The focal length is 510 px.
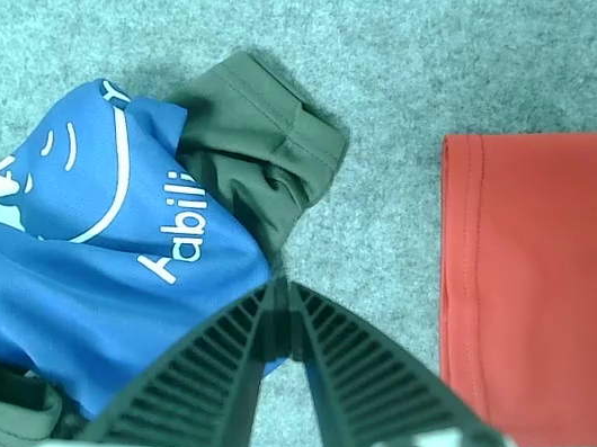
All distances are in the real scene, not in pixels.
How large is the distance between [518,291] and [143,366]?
0.584ft

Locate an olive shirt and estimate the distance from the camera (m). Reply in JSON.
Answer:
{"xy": [257, 152], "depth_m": 0.241}

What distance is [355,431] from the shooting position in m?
0.083

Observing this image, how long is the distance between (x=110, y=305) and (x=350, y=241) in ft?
0.375

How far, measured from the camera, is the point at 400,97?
250 millimetres

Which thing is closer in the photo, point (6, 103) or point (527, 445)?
point (527, 445)

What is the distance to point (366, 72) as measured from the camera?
24.9cm

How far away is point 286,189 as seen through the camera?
24.2 centimetres

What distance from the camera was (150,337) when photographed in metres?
0.224

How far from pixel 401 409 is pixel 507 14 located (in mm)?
221

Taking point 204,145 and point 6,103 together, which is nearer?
point 204,145

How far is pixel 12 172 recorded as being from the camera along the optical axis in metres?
0.244

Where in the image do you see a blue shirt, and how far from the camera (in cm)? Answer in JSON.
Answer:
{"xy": [60, 275], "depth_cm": 21.1}

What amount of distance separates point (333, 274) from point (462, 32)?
0.444 feet

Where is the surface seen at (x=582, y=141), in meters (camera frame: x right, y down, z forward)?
(0.136, -0.039, 0.238)

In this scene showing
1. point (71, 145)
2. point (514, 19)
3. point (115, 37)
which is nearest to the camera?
point (71, 145)

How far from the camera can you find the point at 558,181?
0.784ft

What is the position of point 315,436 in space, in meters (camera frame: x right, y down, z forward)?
(0.009, 0.109, 0.263)

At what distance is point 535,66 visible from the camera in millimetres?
241
